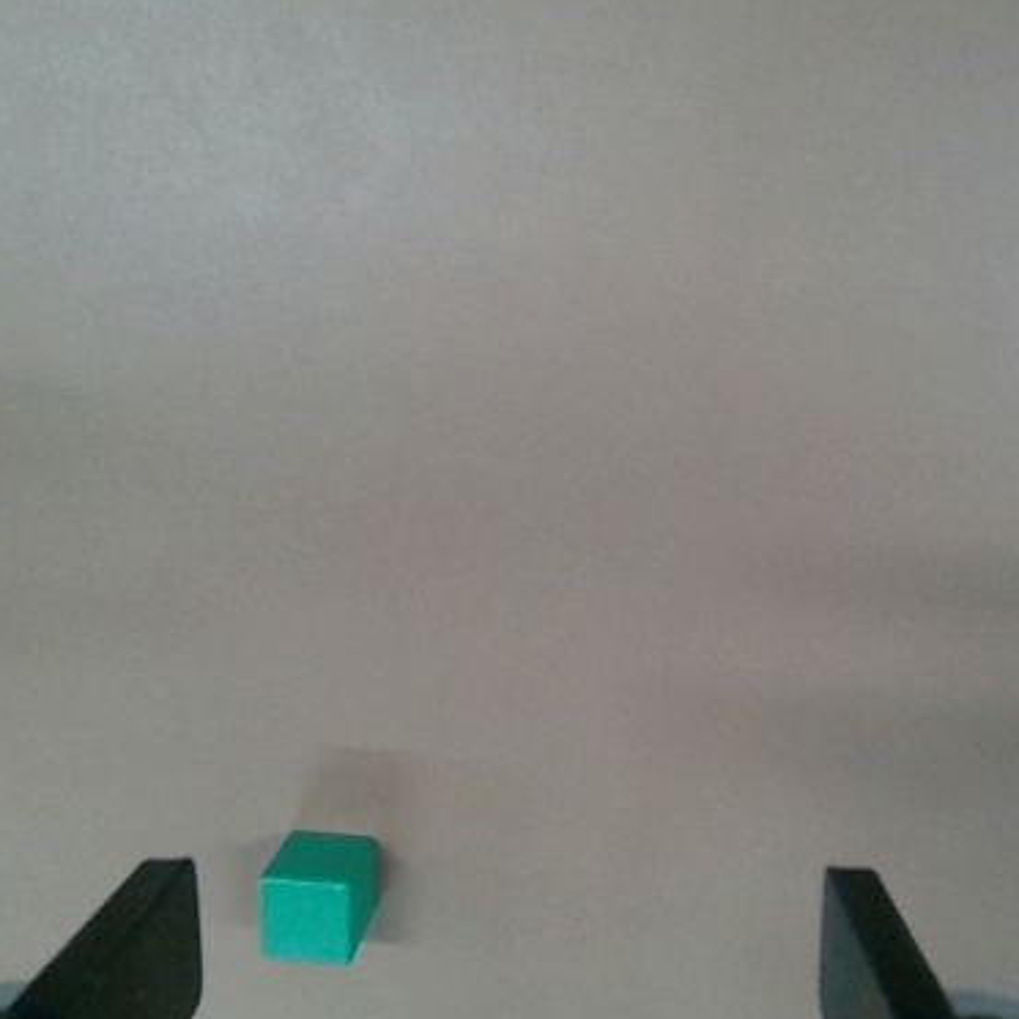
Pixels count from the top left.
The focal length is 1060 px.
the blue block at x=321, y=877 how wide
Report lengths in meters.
It's about 0.062 m across.
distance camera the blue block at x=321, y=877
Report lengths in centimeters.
Around 56.1 cm.
